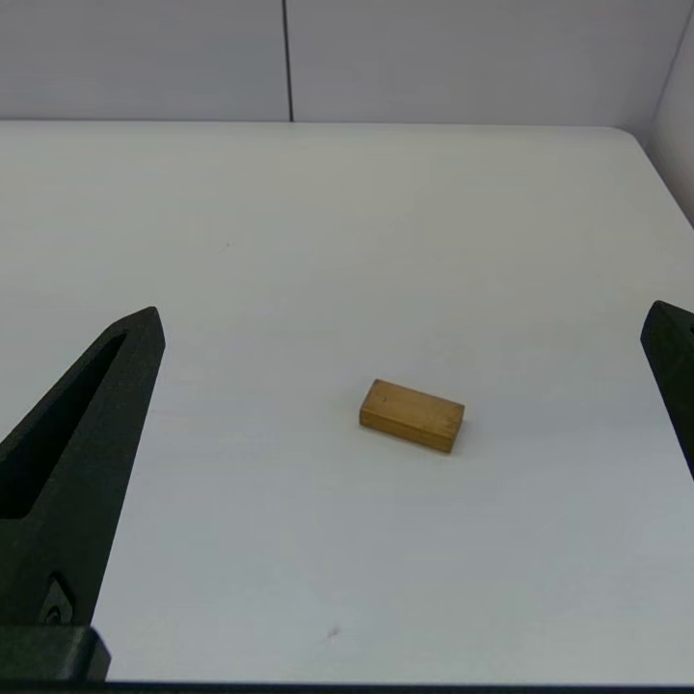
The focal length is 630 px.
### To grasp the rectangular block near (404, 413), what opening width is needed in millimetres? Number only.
28

